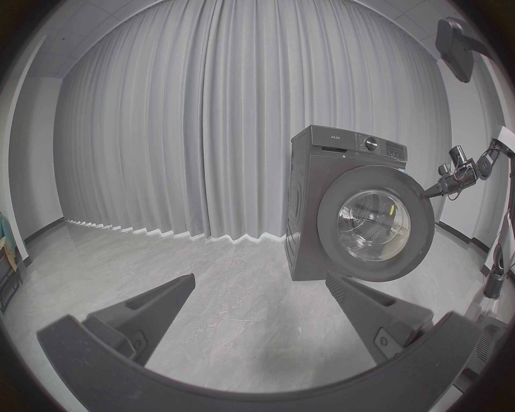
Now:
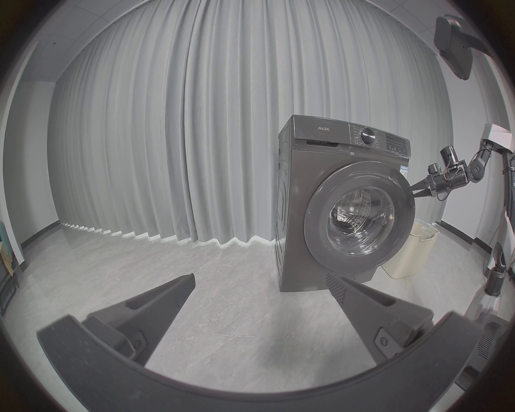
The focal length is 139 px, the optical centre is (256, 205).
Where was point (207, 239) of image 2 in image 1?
[219, 235]
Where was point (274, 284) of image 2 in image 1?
[287, 275]
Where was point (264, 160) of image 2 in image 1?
[277, 162]
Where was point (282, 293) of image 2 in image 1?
[295, 282]
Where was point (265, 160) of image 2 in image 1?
[278, 162]
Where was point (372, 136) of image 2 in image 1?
[375, 144]
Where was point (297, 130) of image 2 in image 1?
[314, 138]
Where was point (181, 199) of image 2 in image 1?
[196, 197]
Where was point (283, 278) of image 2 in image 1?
[296, 268]
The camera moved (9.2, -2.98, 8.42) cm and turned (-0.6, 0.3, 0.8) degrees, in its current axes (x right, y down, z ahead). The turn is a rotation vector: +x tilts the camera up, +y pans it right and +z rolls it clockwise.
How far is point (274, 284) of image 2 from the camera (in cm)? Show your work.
Same point in image 1: (287, 275)
Lens distortion: too large to triangulate
Depth by eye: about 75.6 cm
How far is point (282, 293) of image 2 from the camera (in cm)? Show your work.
Same point in image 1: (295, 282)
Lens distortion: too large to triangulate
Depth by eye: about 69.1 cm
